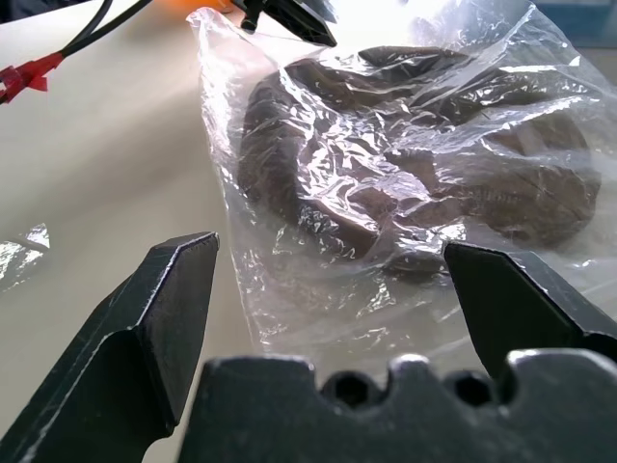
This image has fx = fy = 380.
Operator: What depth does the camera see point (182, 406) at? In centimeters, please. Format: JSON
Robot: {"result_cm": 7.2}
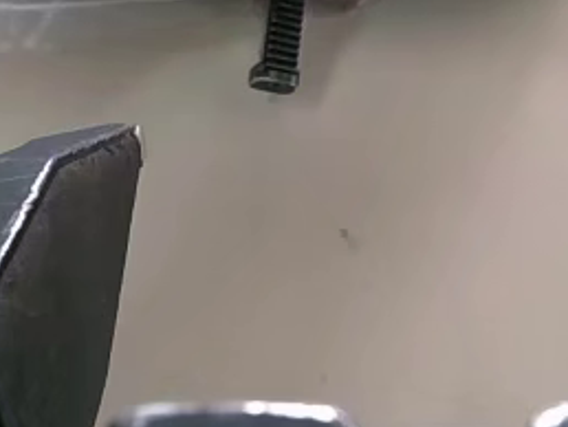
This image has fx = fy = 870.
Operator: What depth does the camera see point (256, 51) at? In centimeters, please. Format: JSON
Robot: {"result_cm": 23.6}
